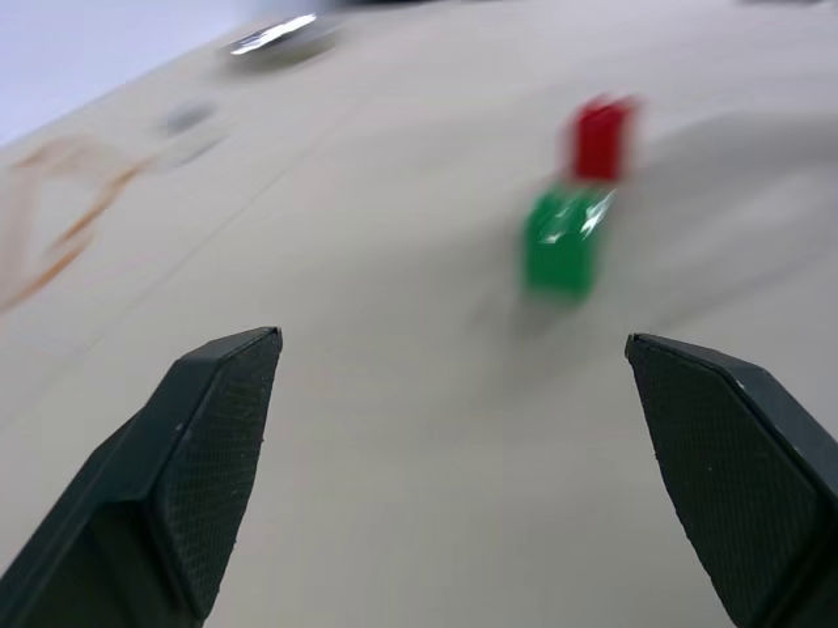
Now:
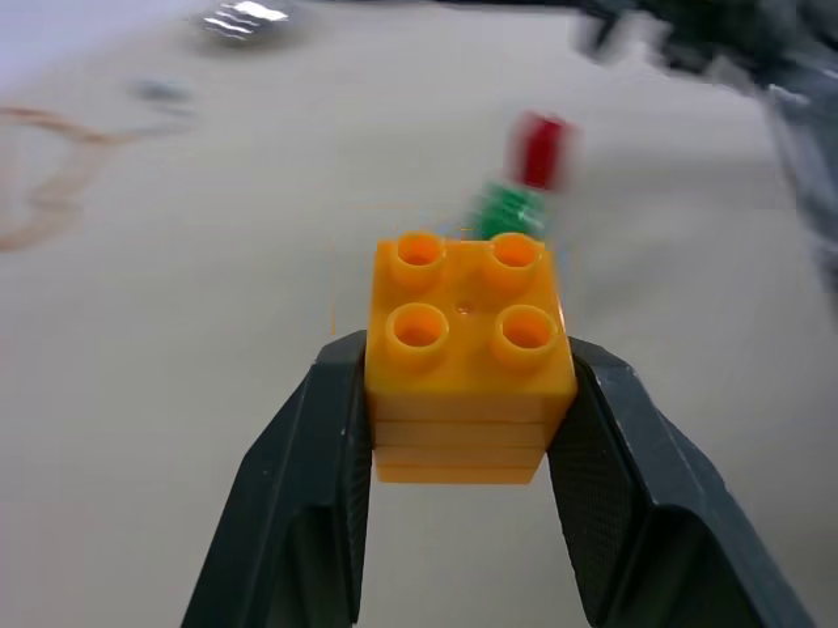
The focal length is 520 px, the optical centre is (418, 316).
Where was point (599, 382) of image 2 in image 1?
on the gripper
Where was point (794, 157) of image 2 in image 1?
out of view
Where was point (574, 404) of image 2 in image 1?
on the gripper
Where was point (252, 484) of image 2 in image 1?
on the gripper
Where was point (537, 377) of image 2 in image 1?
moved
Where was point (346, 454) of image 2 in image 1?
on the gripper
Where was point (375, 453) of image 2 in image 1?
on the gripper
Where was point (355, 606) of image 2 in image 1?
on the gripper
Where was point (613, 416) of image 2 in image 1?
on the gripper
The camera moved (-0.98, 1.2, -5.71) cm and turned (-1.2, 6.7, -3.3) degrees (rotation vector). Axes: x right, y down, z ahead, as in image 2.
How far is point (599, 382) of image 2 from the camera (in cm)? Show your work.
Match in image 1: it moves with the camera, so can't triangulate
Depth by eye ≈ 7.5 cm
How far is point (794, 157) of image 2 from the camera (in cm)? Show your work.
Match in image 1: out of view, so can't triangulate
Depth by eye ≈ 39.1 cm
